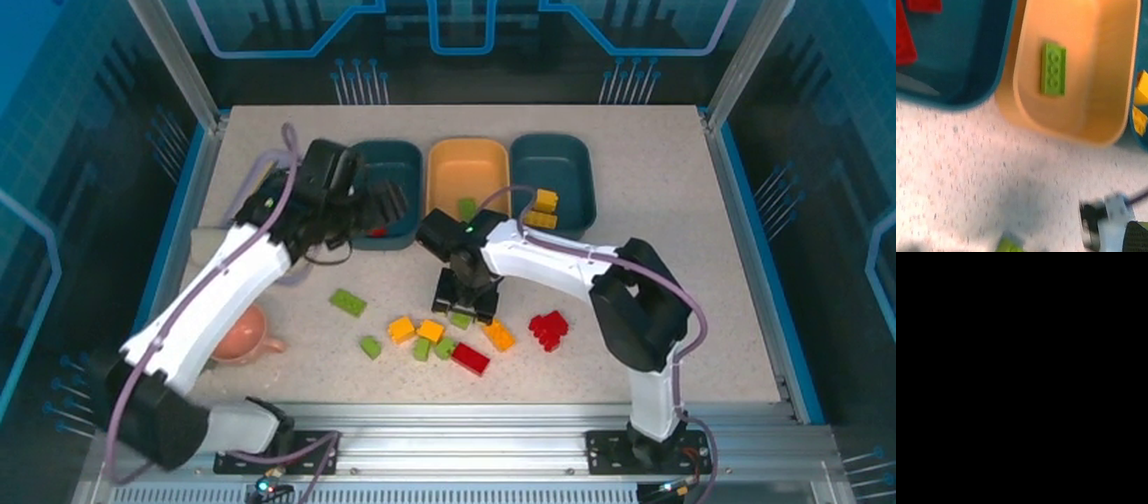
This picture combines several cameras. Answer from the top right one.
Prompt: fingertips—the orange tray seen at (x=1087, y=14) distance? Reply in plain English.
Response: Distance from the fingertips to the orange tray seen at (x=1087, y=14): 393 mm.

